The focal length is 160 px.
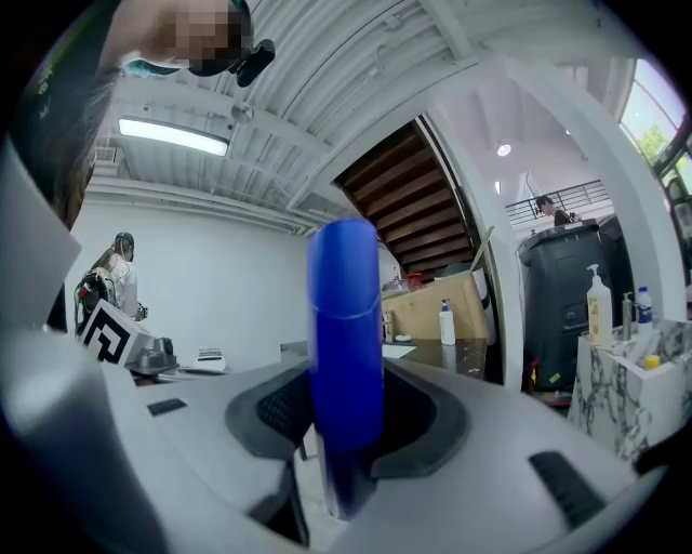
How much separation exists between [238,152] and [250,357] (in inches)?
110.72

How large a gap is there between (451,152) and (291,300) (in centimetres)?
290.0

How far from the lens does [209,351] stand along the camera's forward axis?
1.69 m

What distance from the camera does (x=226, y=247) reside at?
222.7cm

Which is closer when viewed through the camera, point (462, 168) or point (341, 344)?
point (341, 344)

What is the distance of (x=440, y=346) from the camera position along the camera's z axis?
2.017 feet

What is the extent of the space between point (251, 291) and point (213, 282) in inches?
23.23

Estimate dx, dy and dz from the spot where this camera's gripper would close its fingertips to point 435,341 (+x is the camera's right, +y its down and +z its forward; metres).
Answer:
(0.434, 0.269, 0.607)

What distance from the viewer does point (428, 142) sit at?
136.3 cm

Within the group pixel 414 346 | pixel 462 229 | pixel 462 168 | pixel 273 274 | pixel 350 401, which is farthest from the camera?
pixel 273 274

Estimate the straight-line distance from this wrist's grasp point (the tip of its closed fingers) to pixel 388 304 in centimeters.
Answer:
90.2

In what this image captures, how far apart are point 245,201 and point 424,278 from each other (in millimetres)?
3508

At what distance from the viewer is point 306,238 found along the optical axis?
3282 millimetres

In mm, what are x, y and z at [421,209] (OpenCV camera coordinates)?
(992, -898, 2017)

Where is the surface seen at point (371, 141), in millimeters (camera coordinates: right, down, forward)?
(247, -1414, 1426)

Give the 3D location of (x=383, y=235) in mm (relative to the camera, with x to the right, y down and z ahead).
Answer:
(600, -683, 2689)

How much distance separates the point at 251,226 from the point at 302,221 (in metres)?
0.91

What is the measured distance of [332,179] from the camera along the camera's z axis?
1.94 metres

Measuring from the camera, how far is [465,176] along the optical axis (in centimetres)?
84.6

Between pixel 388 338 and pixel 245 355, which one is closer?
pixel 388 338

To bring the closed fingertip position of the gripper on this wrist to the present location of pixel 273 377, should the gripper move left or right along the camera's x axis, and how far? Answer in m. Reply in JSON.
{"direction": "left", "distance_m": 0.031}

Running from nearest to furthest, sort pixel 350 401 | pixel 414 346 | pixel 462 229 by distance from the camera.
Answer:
pixel 350 401 → pixel 414 346 → pixel 462 229

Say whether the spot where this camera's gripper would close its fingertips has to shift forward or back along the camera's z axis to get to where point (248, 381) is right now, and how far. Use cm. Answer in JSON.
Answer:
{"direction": "back", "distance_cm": 4.5}

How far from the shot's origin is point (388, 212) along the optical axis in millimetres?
2369

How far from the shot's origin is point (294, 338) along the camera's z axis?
8.687 ft

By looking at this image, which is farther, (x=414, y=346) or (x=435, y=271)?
(x=435, y=271)

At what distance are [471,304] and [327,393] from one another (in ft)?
2.67
